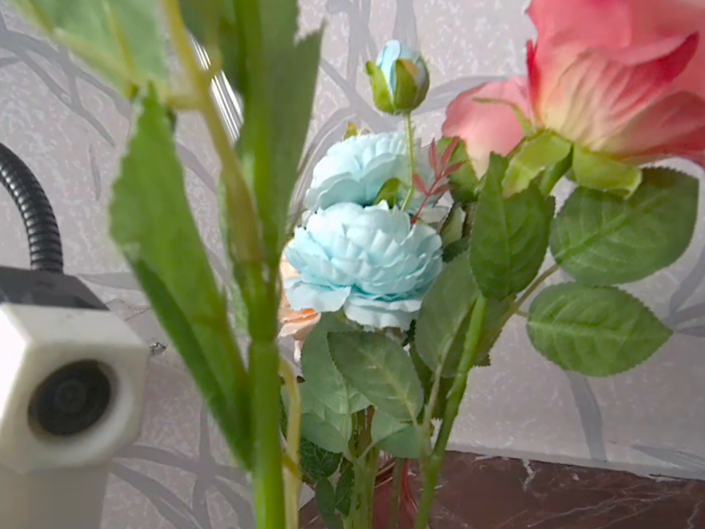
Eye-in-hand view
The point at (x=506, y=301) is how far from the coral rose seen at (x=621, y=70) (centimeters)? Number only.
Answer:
8.3
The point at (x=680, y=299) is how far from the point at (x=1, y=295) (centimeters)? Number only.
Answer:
63.5
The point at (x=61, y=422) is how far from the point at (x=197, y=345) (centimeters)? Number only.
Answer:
6.3
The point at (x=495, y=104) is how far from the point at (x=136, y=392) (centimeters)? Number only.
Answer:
20.1
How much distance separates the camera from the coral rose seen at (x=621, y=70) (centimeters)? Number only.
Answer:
20.0
